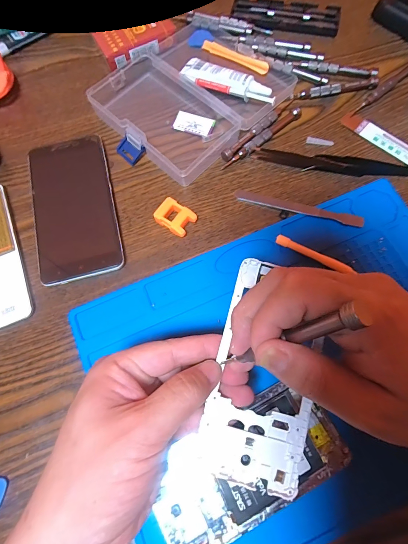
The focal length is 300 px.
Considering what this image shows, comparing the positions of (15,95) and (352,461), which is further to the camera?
(15,95)

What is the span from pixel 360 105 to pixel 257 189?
152mm

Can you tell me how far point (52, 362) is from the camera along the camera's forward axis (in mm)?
248

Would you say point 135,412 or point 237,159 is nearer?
point 135,412

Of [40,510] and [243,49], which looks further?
[243,49]

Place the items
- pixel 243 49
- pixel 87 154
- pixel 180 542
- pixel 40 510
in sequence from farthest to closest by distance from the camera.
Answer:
pixel 243 49
pixel 87 154
pixel 180 542
pixel 40 510

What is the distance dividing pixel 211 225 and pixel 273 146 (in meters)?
0.111

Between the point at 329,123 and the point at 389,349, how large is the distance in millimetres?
273

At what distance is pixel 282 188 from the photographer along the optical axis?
292 millimetres

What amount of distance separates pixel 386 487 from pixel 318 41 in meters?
0.450

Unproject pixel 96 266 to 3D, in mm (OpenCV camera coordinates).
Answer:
(-96, -5, 264)

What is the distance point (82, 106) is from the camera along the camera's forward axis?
332mm

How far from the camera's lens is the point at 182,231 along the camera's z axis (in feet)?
0.891

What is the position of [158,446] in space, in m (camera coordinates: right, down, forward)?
(-0.023, 0.089, 0.151)

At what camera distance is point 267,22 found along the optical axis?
35.5cm

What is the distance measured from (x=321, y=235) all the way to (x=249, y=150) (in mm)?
110

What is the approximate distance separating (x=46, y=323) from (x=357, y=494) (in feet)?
0.896

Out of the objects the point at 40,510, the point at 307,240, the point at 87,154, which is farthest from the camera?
the point at 87,154

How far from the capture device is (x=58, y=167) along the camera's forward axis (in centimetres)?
29.5

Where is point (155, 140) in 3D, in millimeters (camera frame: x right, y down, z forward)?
(-50, -136, 307)

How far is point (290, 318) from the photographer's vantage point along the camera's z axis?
0.439 ft

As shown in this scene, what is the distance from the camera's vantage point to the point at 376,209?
0.913 ft

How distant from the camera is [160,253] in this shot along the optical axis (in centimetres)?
27.1
